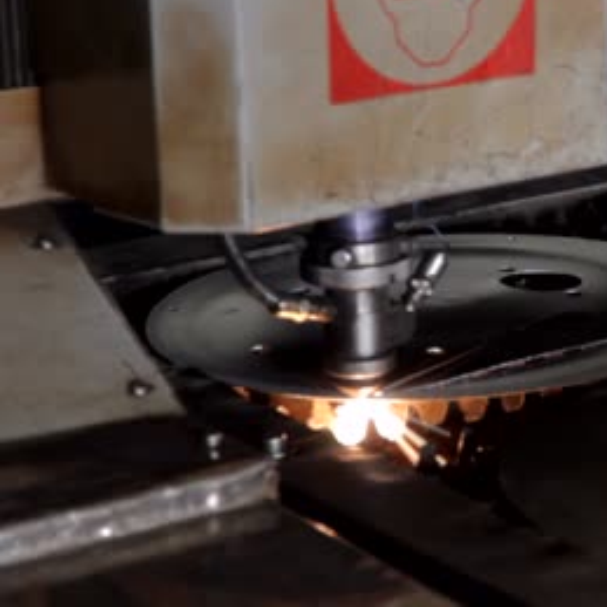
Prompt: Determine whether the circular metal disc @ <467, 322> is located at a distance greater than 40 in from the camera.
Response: Yes.

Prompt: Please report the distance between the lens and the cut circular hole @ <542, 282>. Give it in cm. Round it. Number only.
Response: 260

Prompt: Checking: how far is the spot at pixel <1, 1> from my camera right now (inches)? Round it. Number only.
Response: 97

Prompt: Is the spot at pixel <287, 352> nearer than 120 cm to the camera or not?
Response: No.

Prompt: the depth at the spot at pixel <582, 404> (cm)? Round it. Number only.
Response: 235

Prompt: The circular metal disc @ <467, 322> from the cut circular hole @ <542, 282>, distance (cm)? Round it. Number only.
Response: 12

